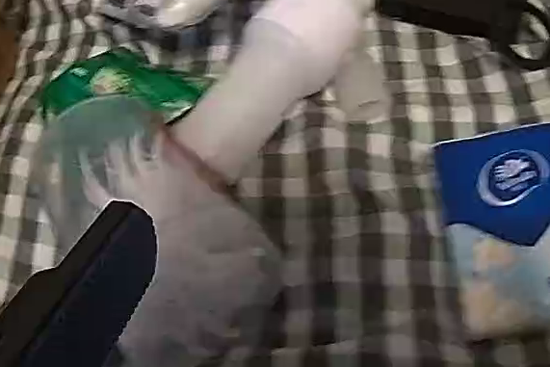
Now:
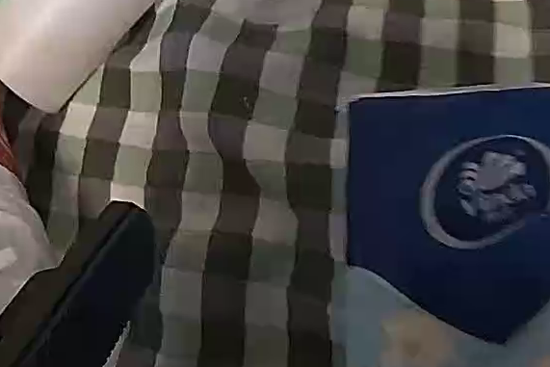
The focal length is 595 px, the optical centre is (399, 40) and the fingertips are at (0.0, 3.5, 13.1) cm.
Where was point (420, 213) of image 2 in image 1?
[479, 191]
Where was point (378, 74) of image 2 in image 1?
[434, 139]
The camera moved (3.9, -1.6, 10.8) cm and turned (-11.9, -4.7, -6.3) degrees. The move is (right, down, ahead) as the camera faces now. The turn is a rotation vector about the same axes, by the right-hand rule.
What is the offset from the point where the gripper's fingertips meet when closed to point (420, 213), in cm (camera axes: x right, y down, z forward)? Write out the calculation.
Match in image 1: (479, 191)
Lens distortion: small
Without the rotation = (479, 191) rotated by (11.9, 4.7, 6.3) degrees = (516, 76)
Parallax in y = 76 - 213 = -137 px
Pixels from centre = 76 - 40 = 36 px
Depth = (focal length × move down - pixels from centre × move ahead) / parallax = (595 × (-1.6) - 36 × 10.8) / (-137) = (-952 - 388.8) / (-137) = -1340.8 / (-137) = 9.8 cm
Right of the camera = (x - centre x) × depth / focal length = (420 - 399) × 9.8 / 595 = 0.3 cm
Down from the camera = (y - centre y) × depth / focal length = (213 - 40) × 9.8 / 595 = 2.8 cm
From the fingertips = (right, down, depth) - fingertips = (0.3, 2.8, 9.8) - (0.0, 3.5, 13.1) = (0.3, -0.7, -3.3) cm
Between the fingers? maybe
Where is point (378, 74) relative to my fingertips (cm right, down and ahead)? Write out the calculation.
Match in image 1: (434, 139)
Lens distortion: small
Without the rotation = (434, 139) rotated by (11.9, 4.7, 6.3) degrees = (478, 21)
Parallax in x = 478 - 378 = 100 px
Pixels from centre = 478 - 399 = 79 px
Depth = (focal length × move right - pixels from centre × move ahead) / parallax = (595 × 3.9 - 79 × 10.8) / 100 = (2320.5 - 853.2) / 100 = 1467.3 / 100 = 14.7 cm
Right of the camera = (x - centre x) × depth / focal length = (378 - 399) × 14.7 / 595 = -0.5 cm
Down from the camera = (y - centre y) × depth / focal length = (74 - 40) × 14.7 / 595 = 0.8 cm
From the fingertips = (right, down, depth) - fingertips = (-0.5, 0.8, 14.7) - (0.0, 3.5, 13.1) = (-0.5, -2.7, 1.6) cm
Between the fingers? no
